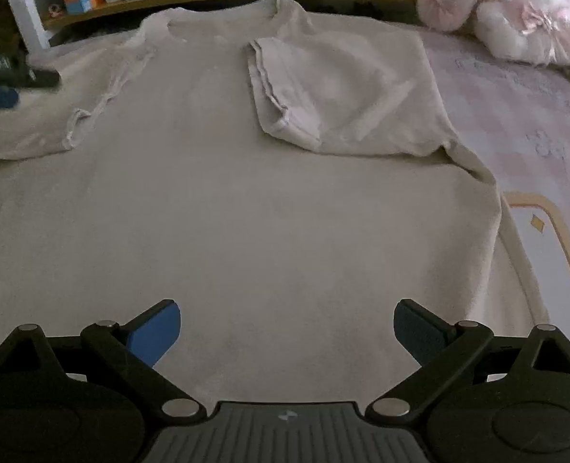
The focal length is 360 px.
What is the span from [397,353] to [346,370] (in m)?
0.026

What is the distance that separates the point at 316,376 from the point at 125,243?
0.443 ft

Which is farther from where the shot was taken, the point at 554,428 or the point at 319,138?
the point at 319,138

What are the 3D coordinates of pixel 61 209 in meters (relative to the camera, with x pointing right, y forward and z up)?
(-0.162, 0.223, 0.015)

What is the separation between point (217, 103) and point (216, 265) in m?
0.157

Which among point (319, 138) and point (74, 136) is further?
point (74, 136)

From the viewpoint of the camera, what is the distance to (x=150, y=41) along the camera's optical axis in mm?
382

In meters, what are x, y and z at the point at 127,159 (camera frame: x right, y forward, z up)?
(-0.119, 0.250, 0.054)

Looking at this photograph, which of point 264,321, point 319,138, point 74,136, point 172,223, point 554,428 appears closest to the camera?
point 554,428

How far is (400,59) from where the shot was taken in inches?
12.20

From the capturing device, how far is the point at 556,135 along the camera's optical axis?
26.2 centimetres

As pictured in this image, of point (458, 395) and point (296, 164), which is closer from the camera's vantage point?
point (458, 395)

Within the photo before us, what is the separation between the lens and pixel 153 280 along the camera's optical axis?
0.617ft

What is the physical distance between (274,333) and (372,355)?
4.8 cm

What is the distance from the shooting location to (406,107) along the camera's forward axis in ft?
0.851

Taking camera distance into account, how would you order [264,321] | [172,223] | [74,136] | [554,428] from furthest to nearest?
[74,136]
[172,223]
[264,321]
[554,428]

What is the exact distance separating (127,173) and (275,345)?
16.4cm

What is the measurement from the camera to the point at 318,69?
307 mm

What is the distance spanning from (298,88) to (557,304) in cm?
25.5

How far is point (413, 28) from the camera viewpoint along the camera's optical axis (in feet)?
1.277

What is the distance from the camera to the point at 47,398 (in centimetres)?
5.1

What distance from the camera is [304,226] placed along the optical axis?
8.09 inches

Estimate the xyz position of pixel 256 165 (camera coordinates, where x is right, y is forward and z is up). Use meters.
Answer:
(-0.019, 0.237, 0.044)
